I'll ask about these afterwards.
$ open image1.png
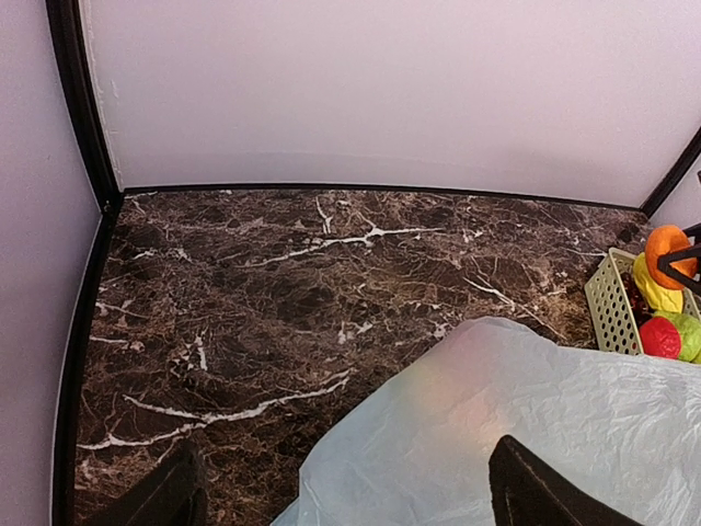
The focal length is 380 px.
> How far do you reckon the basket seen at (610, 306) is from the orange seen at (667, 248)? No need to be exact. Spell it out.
Thirteen centimetres.
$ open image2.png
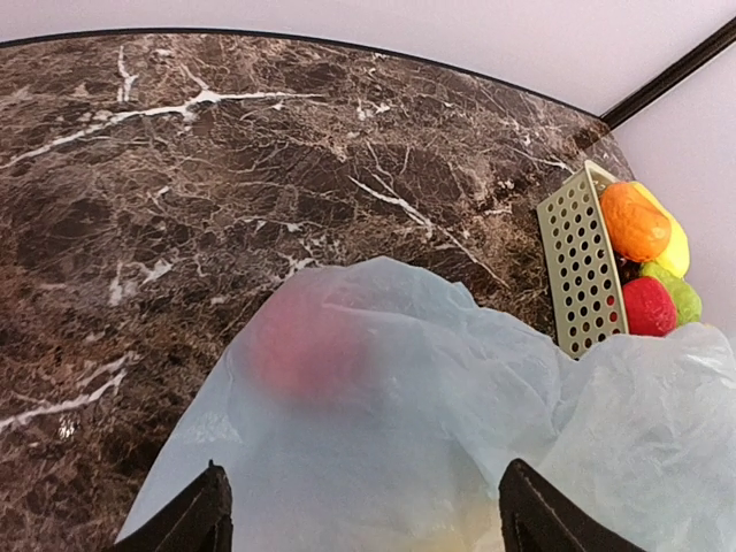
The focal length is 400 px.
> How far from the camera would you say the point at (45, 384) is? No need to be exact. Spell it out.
Sixteen centimetres.
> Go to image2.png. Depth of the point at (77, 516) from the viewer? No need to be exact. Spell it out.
Fifteen centimetres.
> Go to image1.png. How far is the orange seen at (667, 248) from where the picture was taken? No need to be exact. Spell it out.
Thirty-three centimetres.
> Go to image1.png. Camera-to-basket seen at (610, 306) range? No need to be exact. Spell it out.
Forty-three centimetres.
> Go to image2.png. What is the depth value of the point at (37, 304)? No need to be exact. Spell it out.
Eighteen centimetres.
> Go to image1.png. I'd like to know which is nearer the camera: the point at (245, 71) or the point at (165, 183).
The point at (245, 71).
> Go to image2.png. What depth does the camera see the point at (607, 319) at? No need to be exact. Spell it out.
Twenty-nine centimetres.
